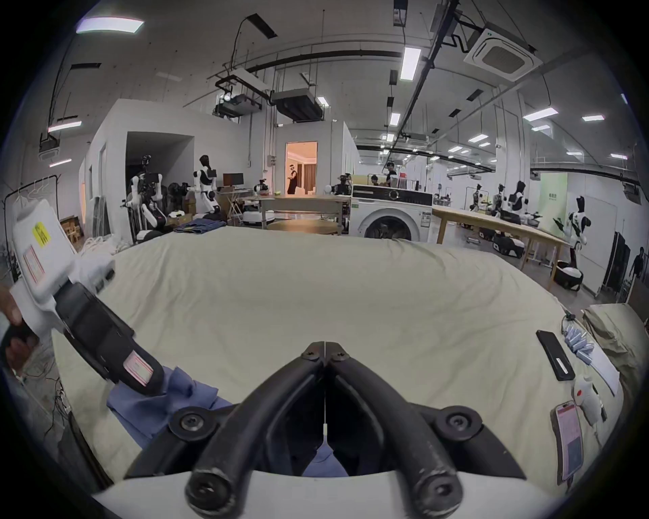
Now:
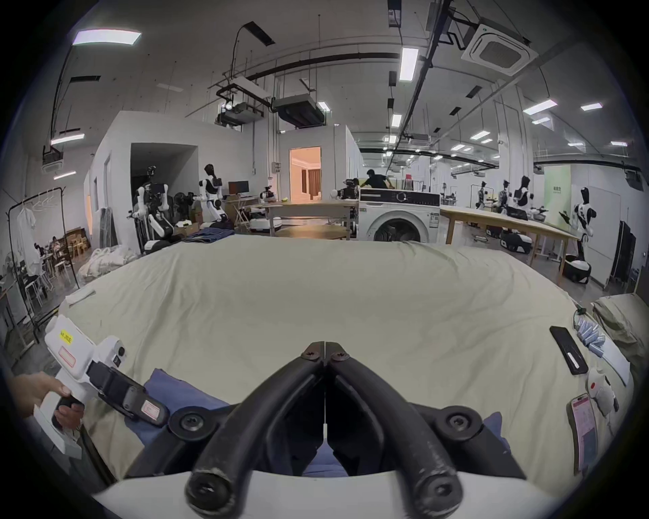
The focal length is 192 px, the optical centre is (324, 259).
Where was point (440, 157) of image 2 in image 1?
[437, 158]
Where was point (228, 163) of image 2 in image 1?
[223, 154]
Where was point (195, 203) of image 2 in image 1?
[188, 194]
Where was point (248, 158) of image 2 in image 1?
[244, 151]
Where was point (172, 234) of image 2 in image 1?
[164, 224]
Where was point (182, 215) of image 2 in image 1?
[175, 206]
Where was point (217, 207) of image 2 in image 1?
[211, 198]
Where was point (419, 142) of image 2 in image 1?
[417, 141]
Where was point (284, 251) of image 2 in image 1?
[274, 244]
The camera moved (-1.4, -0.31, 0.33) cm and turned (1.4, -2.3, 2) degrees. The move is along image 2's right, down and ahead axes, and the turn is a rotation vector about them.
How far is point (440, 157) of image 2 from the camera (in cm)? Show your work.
In image 1: (437, 158)
Lens distortion: too large to triangulate
Depth by eye ≈ 633.1 cm
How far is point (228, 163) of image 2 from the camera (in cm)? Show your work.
In image 1: (223, 154)
Lens distortion: too large to triangulate
Depth by eye ≈ 480.8 cm
